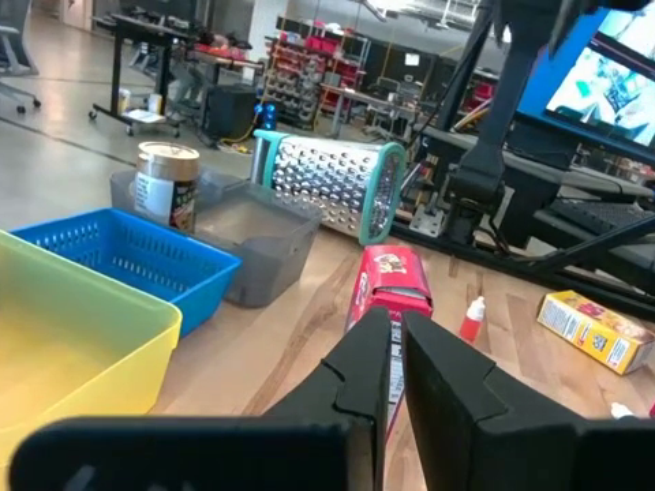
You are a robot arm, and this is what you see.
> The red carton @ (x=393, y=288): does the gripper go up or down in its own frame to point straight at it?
down
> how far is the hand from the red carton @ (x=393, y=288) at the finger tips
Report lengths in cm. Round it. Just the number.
17
